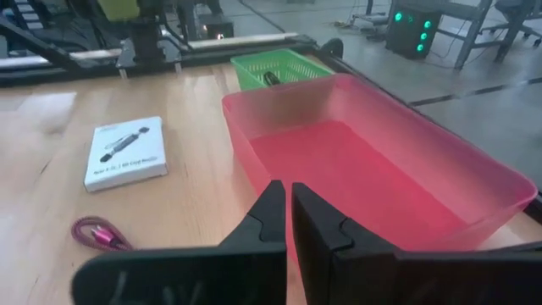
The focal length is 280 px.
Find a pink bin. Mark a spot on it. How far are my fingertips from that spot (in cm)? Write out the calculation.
Where the fingertips would meet: pixel (296, 198), depth ≈ 10.9 cm
Pink bin: pixel (324, 135), depth ≈ 38.1 cm
Forward = object depth - fingertip depth = 38.1 - 10.9 = 27.2 cm
Right of the fingertips ≈ 6.5 cm
Down from the fingertips ≈ -4.1 cm
Distance = sqrt(forward^2 + right^2 + down^2) = sqrt(27.2^2 + 6.5^2 + (-4.1)^2) = 28.3 cm
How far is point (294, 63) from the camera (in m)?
0.498
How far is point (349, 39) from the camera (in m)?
3.743
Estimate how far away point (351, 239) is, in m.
0.063
